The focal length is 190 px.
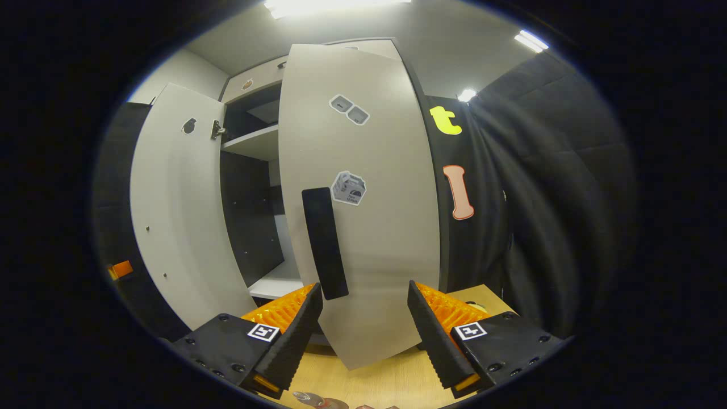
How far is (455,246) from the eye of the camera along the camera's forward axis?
0.79 meters

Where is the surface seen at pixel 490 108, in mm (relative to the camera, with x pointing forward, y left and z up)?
(713, -760, 686)

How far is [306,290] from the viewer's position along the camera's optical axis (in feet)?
0.41

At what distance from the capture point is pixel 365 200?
26.5cm

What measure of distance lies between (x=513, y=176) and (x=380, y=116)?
875 mm

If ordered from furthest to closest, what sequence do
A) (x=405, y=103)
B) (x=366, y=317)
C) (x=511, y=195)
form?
(x=511, y=195)
(x=366, y=317)
(x=405, y=103)

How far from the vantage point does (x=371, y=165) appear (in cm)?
26.0

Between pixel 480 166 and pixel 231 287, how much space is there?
1.24 meters

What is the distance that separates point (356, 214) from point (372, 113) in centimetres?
18.7

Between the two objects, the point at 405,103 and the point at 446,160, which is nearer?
the point at 405,103

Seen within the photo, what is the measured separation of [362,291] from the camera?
28.3cm

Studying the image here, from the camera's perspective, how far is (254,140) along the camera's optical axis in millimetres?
360

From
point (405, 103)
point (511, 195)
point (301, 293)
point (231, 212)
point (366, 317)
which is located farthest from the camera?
point (511, 195)

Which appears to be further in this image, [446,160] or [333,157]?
[446,160]

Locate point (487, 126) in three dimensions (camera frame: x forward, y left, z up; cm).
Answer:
(80.2, -75.5, 57.3)

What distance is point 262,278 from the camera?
46.4 centimetres

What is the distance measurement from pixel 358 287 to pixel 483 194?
2.929 ft

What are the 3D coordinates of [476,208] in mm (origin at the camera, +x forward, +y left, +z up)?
(814, -589, 3)

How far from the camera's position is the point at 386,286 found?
28.4cm

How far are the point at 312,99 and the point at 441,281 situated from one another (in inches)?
17.33

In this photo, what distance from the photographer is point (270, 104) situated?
43.2 cm

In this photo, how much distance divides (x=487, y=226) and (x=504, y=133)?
23.77 inches

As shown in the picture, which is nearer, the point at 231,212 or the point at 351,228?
the point at 351,228
